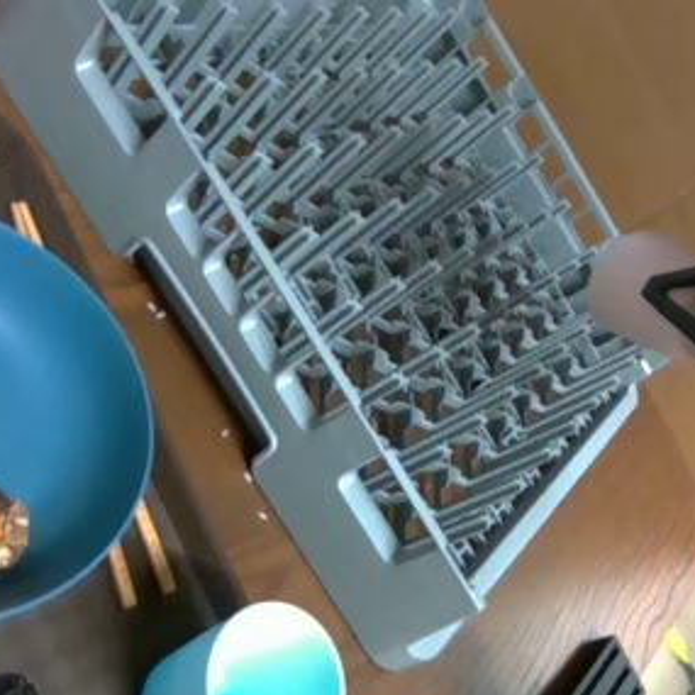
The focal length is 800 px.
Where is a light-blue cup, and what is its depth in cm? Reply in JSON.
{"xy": [245, 693], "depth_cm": 41.0}
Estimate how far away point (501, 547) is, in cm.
59.7
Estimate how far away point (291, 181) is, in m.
0.548
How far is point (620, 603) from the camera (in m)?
0.752
